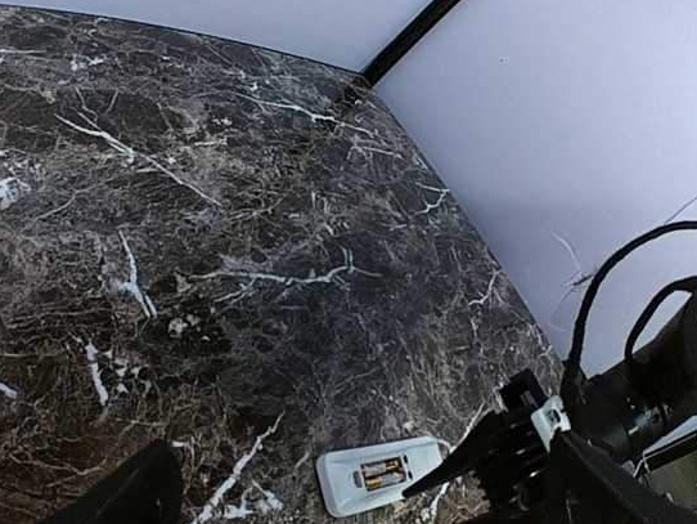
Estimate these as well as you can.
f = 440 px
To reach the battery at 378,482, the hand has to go right.
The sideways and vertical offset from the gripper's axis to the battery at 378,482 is 15 mm right and 201 mm down.
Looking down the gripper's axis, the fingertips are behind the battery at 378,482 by 129 mm.
